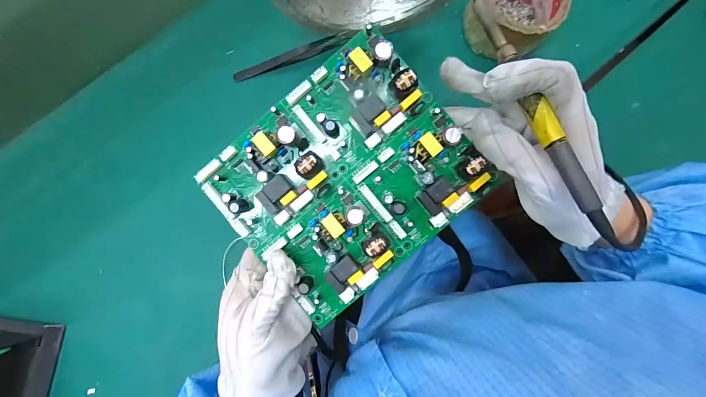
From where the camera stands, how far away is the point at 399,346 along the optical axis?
0.874ft

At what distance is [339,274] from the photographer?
246 mm

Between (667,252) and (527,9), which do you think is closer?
(667,252)

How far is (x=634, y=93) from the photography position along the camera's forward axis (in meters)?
0.361

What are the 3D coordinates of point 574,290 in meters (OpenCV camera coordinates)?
(0.166, 0.069, 0.236)

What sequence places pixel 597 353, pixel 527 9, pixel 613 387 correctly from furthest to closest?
pixel 527 9 > pixel 597 353 > pixel 613 387

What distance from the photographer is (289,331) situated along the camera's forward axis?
0.798 ft

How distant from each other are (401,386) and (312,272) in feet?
0.359

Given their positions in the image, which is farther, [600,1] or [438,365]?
[600,1]

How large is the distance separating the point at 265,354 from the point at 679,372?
0.241m

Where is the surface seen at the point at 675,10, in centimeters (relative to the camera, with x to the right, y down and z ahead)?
(37.8, -22.1, 36.9)

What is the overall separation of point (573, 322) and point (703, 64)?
14.94 inches

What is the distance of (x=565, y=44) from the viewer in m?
0.355

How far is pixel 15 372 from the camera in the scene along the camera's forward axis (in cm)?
27.4

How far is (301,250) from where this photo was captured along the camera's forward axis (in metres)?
0.261

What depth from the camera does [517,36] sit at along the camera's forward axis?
0.994 ft

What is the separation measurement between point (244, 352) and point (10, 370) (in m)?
0.232

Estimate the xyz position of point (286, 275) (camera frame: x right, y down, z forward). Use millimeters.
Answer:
(-51, 59, 240)

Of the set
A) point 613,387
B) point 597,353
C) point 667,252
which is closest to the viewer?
point 613,387

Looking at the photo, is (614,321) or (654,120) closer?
(614,321)

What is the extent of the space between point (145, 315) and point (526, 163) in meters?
0.437

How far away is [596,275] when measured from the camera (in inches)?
10.40

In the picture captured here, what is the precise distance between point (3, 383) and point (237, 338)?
0.230 metres
